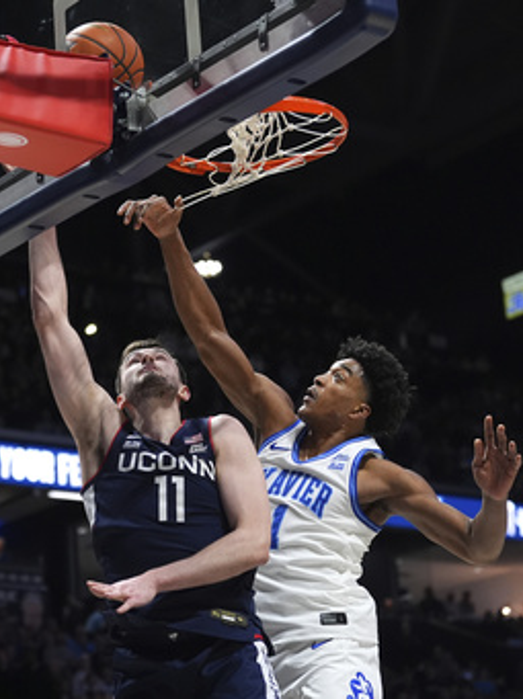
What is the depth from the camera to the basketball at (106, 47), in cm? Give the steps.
Edge pixels: (67, 34), (142, 82)
True span across the view ≈ 27.6 cm
Span in pixels = √((142 - 67)² + (82 - 34)²) = 89 px
Focal length ≈ 1480 px
Depth = focal length · true span / span in pixels = 1480 · 27.6 / 89 = 459.0 cm
